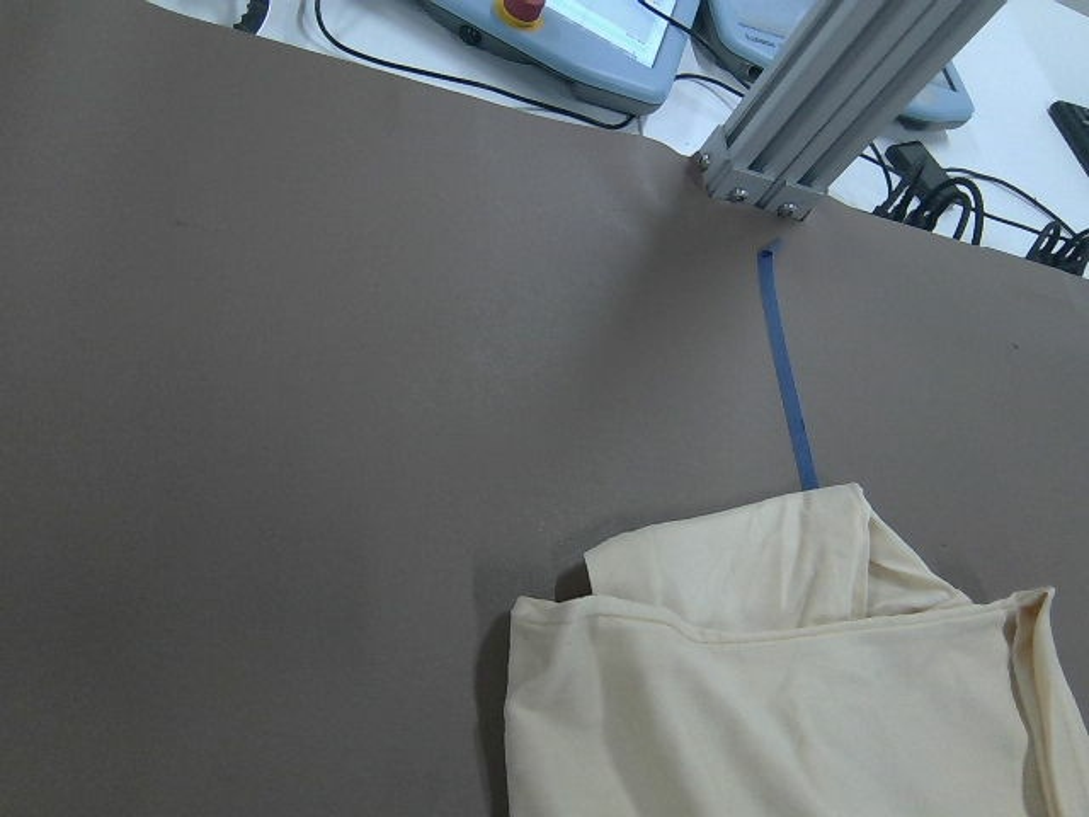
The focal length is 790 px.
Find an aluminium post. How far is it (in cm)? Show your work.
Position in the image: (766, 154)
Edge pixels: (789, 34), (884, 122)
Size in the image = √((884 - 789)² + (122 - 34)²) = 129 px
Actual size ≈ 6.4 cm
Distance = focal length · actual size / size in the image = 790 · 6.4 / 129 = 39.2 cm
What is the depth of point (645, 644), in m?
0.26
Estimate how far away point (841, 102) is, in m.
0.38
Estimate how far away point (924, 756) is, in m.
0.31
